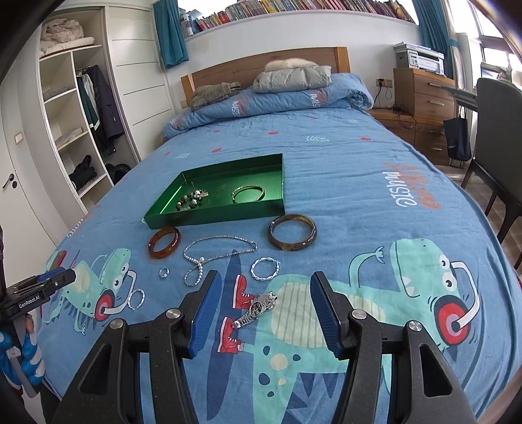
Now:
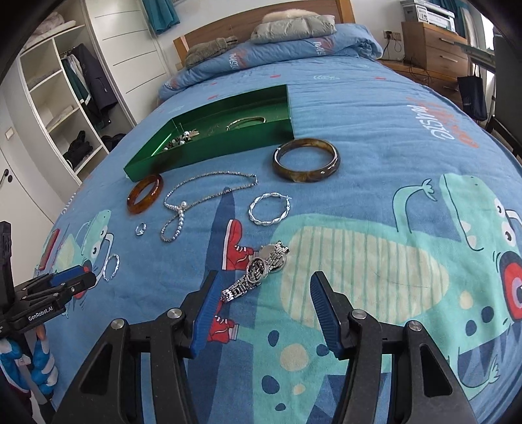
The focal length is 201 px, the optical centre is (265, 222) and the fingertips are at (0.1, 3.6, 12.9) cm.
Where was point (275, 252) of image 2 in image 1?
[268, 298]
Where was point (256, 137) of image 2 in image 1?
[256, 209]
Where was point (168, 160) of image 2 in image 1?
[183, 217]
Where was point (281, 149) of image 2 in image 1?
[274, 223]
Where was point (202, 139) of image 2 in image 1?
[214, 207]
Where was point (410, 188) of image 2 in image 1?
[365, 255]
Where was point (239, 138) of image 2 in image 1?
[242, 209]
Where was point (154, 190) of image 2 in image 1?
[174, 243]
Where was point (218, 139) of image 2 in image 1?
[226, 208]
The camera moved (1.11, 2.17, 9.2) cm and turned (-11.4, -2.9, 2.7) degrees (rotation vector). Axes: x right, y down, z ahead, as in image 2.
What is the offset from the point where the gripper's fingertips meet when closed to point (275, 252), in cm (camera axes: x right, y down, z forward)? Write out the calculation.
Match in image 1: (268, 298)
Lens distortion: small
With the camera's turn undone = (268, 298) rotated by (11.4, 2.9, -2.7) degrees = (280, 255)
Disparity in x = 280 - 275 = 5 px, too small to triangulate
Depth ~ 15.6 cm
Right of the camera = (x - centre x) * depth / focal length = (275 - 265) * 15.6 / 201 = 0.8 cm
Down from the camera = (y - centre y) * depth / focal length = (252 - 222) * 15.6 / 201 = 2.3 cm
Offset = (right, down, depth) - fingertips = (0.8, 2.3, 15.6) - (0.1, 3.6, 12.9) = (0.7, -1.3, 2.7) cm
If I closed now, would that point be between the fingertips? no
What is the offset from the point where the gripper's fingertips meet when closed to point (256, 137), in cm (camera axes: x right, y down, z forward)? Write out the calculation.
Match in image 1: (256, 209)
Lens distortion: too large to triangulate
Depth ~ 24.2 cm
Right of the camera ~ -1.2 cm
Down from the camera ~ -10.9 cm
Offset = (right, down, depth) - fingertips = (-1.2, -10.9, 24.2) - (0.1, 3.6, 12.9) = (-1.3, -14.5, 11.3) cm
If I closed now, would that point be between the fingertips? no
